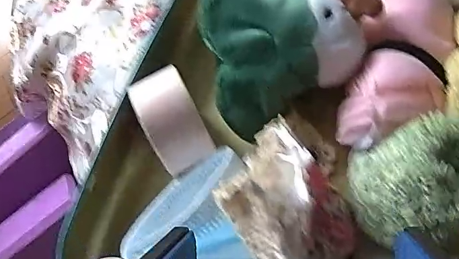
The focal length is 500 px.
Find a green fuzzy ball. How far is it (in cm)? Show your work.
Position in the image: (422, 173)
Opposite edges: (396, 129), (454, 237)
Span in pixels = sqrt((454 - 396)^2 + (237 - 129)^2) = 123 px
Actual span: about 4.7 cm
Distance from the camera = focal length * actual span / span in pixels = 500 * 4.7 / 123 = 19.1 cm
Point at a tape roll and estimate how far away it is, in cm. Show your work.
Position in the image: (169, 112)
Opposite edges: (147, 77), (194, 167)
Span in pixels = sqrt((194 - 147)^2 + (167 - 77)^2) = 102 px
Actual span: about 4.7 cm
Distance from the camera = focal length * actual span / span in pixels = 500 * 4.7 / 102 = 23.0 cm
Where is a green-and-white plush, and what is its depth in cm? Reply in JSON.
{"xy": [273, 38], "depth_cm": 22.5}
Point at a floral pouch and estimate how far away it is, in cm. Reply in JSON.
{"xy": [288, 206], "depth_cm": 16.3}
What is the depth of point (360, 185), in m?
0.190
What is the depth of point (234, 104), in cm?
23.9
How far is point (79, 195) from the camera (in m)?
0.219
